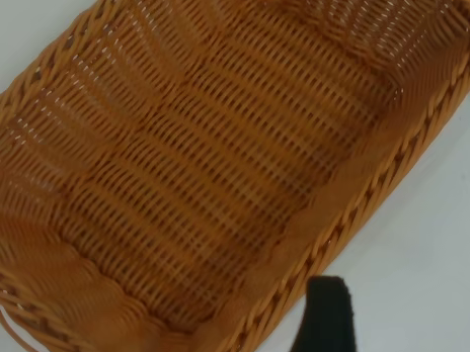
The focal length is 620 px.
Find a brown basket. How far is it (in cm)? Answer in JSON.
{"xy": [148, 197], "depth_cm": 41.7}
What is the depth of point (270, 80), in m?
0.444
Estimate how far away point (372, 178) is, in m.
0.349
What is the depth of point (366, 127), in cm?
42.4
